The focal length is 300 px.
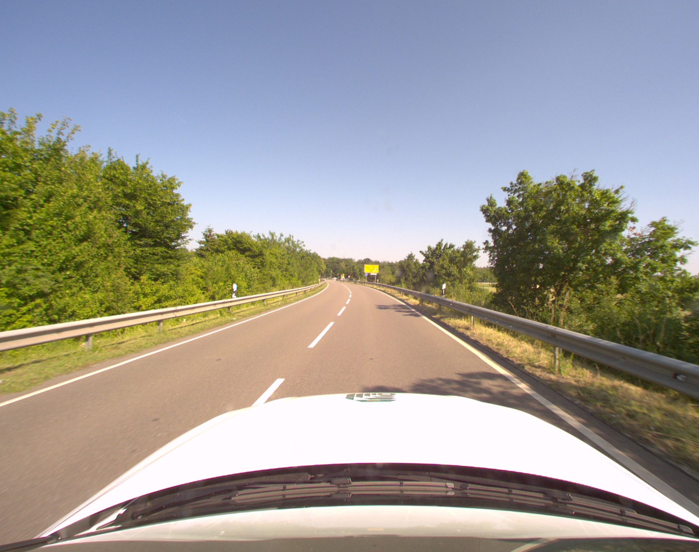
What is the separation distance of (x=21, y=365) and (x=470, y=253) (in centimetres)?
2361

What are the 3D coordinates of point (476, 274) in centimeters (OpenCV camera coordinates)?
(1063, -13, 2470)

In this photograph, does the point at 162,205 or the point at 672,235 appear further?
the point at 162,205

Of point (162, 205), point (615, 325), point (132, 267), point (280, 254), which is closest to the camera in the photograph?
point (615, 325)

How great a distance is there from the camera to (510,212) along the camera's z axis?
12782 mm

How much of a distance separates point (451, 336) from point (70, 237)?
10693 mm

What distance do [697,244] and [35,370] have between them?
1431 cm

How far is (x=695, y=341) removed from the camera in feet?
17.2

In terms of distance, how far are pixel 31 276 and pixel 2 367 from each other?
3068 millimetres

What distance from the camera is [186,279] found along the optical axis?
15289mm

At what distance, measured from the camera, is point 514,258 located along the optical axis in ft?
37.1

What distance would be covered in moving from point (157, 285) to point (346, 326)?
7.21 m

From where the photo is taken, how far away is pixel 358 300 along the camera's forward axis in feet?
66.8

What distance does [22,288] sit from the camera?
7.71m

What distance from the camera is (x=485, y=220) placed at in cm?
1327

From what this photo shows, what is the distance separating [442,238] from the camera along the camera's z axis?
31100 millimetres

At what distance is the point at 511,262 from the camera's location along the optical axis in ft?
38.6

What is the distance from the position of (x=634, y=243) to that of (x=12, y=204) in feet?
55.6

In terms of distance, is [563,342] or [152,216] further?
[152,216]

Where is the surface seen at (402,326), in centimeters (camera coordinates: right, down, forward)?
(167, 155, 928)

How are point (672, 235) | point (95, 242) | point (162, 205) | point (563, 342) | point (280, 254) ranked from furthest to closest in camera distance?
1. point (280, 254)
2. point (162, 205)
3. point (95, 242)
4. point (672, 235)
5. point (563, 342)

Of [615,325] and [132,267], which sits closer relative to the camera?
[615,325]

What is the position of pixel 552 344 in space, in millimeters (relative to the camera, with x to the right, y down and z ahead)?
(3319, 1106, 4767)
